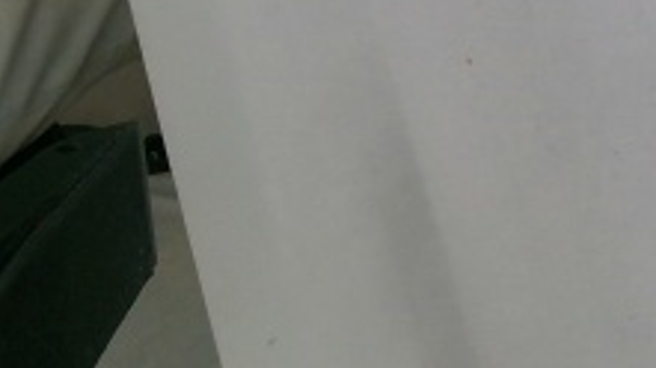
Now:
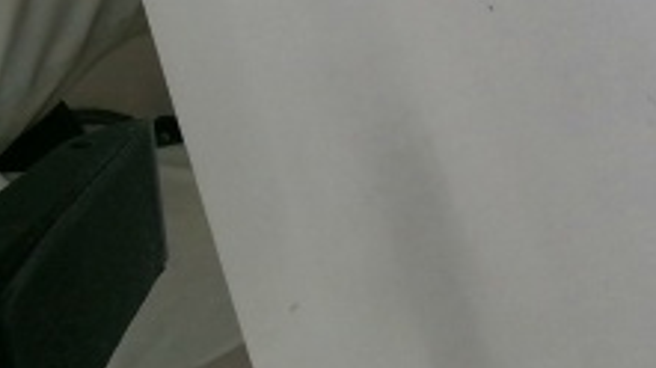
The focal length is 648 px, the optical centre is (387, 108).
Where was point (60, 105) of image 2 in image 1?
[54, 126]
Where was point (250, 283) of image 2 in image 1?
[231, 317]
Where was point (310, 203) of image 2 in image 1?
[291, 241]
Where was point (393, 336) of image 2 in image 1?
out of view
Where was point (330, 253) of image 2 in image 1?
[309, 290]
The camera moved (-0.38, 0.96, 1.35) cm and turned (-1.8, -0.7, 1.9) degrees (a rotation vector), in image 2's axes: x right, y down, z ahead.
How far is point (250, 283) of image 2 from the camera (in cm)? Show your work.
Match in image 1: (231, 317)
Lens distortion: small
Corrected for the turn = (231, 317) rotated by (1.8, 0.7, -1.9) degrees = (247, 299)
Shift in y = 299 - 283 = 16 px
Pixels from centre = 299 - 108 = 191 px
Depth = (focal length × move down - pixels from centre × move ahead) / shift = (648 × 0.96 - 191 × 1.35) / 16 = (622.08 - 257.85) / 16 = 364.23 / 16 = 22.8 cm
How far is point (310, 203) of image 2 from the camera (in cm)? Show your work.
Match in image 1: (291, 241)
Lens distortion: small
Corrected for the turn = (291, 241) rotated by (1.8, 0.7, -1.9) degrees = (304, 223)
Shift in y = 223 - 203 = 20 px
Pixels from centre = 223 - 108 = 115 px
Depth = (focal length × move down - pixels from centre × move ahead) / shift = (648 × 0.96 - 115 × 1.35) / 20 = (622.08 - 155.25) / 20 = 466.83 / 20 = 23.3 cm
